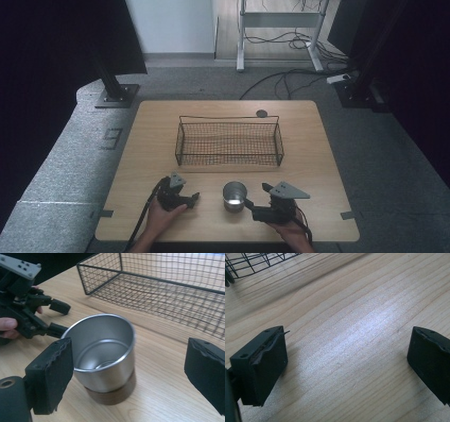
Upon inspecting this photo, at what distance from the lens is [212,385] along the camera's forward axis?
0.072 metres

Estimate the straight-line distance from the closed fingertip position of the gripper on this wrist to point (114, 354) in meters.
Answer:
0.098

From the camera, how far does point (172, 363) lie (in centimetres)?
21.1

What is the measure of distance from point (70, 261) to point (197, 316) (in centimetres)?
128.2

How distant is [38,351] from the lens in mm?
277

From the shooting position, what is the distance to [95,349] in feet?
0.677

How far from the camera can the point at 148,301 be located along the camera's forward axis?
1.069 feet

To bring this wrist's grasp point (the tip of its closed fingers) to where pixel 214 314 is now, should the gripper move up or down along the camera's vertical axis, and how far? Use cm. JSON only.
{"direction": "up", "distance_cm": 4.8}

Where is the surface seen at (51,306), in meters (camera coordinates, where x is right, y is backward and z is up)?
(-0.127, -0.323, 0.064)

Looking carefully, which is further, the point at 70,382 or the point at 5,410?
the point at 70,382

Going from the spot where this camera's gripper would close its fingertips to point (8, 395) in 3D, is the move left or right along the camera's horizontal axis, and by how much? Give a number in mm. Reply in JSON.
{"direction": "left", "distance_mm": 48}

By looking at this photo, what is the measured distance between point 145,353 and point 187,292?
0.186 meters

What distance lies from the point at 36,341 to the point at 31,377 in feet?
0.853

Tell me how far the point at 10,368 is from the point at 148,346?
9.17 inches

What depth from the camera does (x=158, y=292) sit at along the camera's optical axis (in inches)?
13.53

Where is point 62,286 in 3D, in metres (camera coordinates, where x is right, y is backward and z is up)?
(-0.151, -0.461, 0.153)

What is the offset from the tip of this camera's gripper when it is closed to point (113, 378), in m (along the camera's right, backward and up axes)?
(-0.010, -0.031, -0.032)

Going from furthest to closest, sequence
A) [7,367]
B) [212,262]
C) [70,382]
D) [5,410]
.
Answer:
[212,262], [7,367], [70,382], [5,410]

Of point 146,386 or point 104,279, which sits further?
point 104,279

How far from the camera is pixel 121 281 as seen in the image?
16.26 inches

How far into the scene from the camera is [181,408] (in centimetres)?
16.9

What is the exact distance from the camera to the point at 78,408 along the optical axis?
190 mm

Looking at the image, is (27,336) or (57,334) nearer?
(27,336)

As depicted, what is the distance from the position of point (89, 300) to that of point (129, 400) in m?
0.261

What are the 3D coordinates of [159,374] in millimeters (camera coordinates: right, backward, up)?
(63, -203, -49)

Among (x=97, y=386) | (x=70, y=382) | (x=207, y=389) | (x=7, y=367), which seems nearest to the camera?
(x=207, y=389)

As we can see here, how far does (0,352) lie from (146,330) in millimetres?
276
